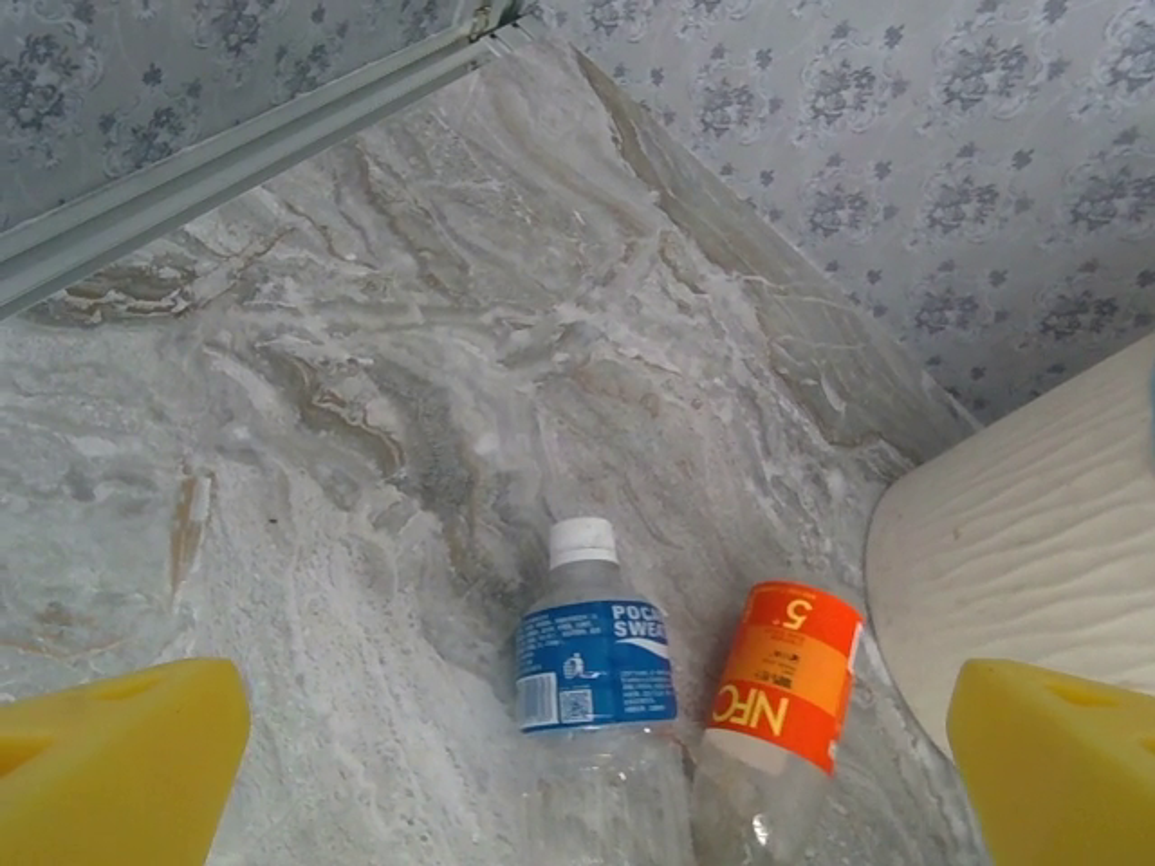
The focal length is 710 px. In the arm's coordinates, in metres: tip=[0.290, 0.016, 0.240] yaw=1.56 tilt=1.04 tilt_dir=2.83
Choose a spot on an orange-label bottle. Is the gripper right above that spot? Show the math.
Orange-label bottle: pixel (787, 681)
Spot straight below the gripper: (330, 787)
Error right in the image ~ 0.181 m
Error up in the image ~ 0.046 m
Image right, in the arm's axes = (cos(yaw), sin(yaw)) = (cos(1.56), sin(1.56)) = (0.011, 1.000)
Image up, in the arm's axes = (-sin(yaw), cos(yaw)) = (-1.000, 0.011)
Move = error right * image right + error up * image up = 0.181 * (0.011, 1.000) + 0.046 * (-1.000, 0.011) = (-0.044, 0.182) m
Target = tip + move = (0.290, 0.016) + (-0.044, 0.182) = (0.246, 0.198) m
Length of the move = sqrt((-0.044)**2 + 0.182**2) = 0.187 m
Lined up (within 0.02 m)? 0.187 >= 0.02, so no
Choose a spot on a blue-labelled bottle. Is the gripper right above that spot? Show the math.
Blue-labelled bottle: pixel (607, 792)
Spot straight below the gripper: (330, 787)
Error right in the image ~ 0.120 m
Error up in the image ~ 0.002 m
Image right, in the arm's axes = (cos(yaw), sin(yaw)) = (cos(1.56), sin(1.56)) = (0.011, 1.000)
Image up, in the arm's axes = (-sin(yaw), cos(yaw)) = (-1.000, 0.011)
Move = error right * image right + error up * image up = 0.120 * (0.011, 1.000) + 0.002 * (-1.000, 0.011) = (-0.001, 0.120) m
Target = tip + move = (0.290, 0.016) + (-0.001, 0.120) = (0.289, 0.136) m
Length of the move = sqrt((-0.001)**2 + 0.120**2) = 0.120 m
Lined up (within 0.02 m)? 0.120 >= 0.02, so no
